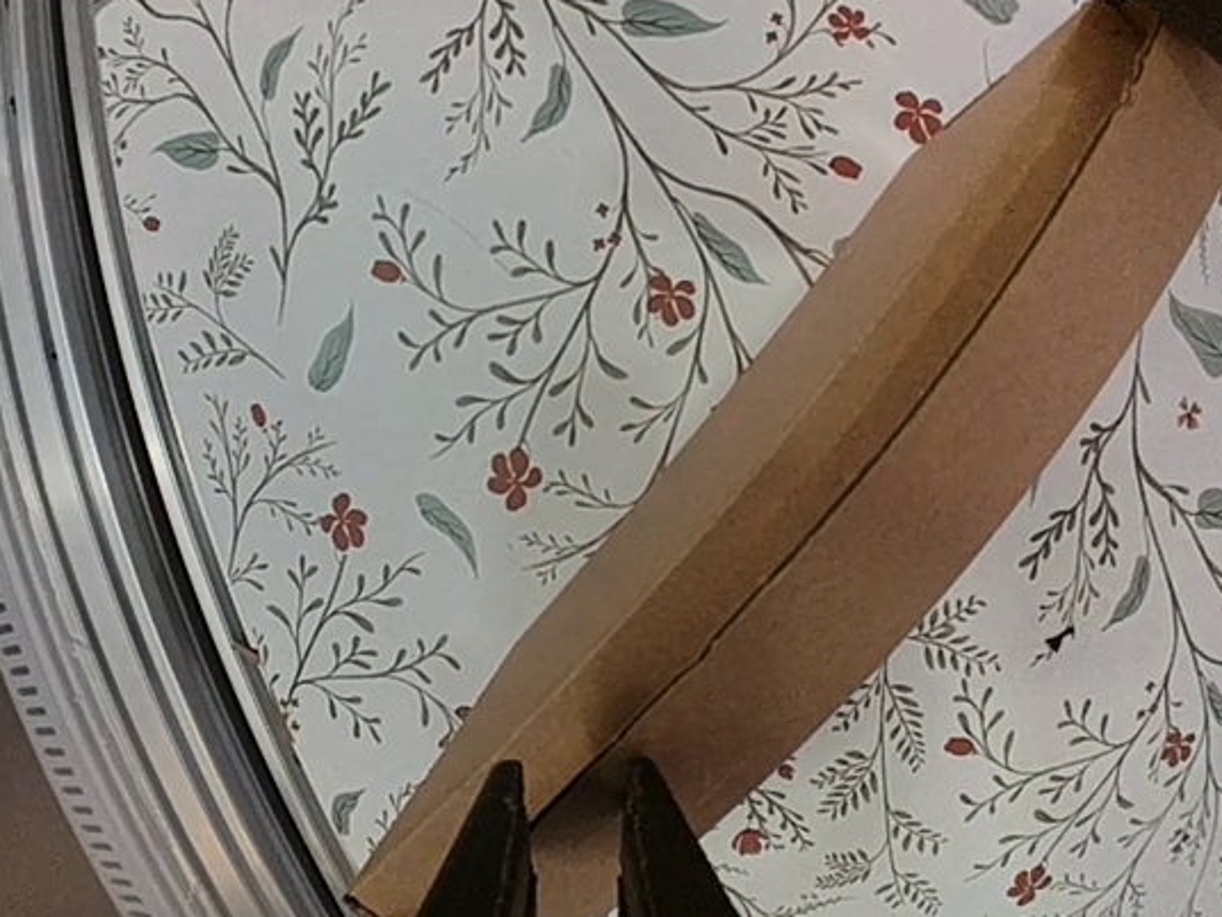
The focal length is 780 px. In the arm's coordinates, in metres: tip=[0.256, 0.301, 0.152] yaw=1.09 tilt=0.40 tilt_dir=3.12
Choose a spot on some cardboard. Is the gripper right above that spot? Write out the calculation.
Cardboard: pixel (903, 407)
Going straight down, the gripper lands at: (584, 760)
Offset right in the picture ≈ 0.042 m
Offset up in the picture ≈ 0.050 m
Picture right, in the arm's axes = (cos(yaw), sin(yaw)) = (cos(1.09), sin(1.09)) = (0.462, 0.887)
Picture up, in the arm's axes = (-sin(yaw), cos(yaw)) = (-0.887, 0.462)
Move = offset right × picture right + offset up × picture up = 0.042 × (0.462, 0.887) + 0.050 × (-0.887, 0.462) = (-0.025, 0.060) m
New position = tip + move = (0.256, 0.301) + (-0.025, 0.060) = (0.231, 0.361) m
Distance to move = √((-0.025)² + 0.060²) = 0.065 m
Lined up (within 0.02 m)? 0.065 ≥ 0.02, so no
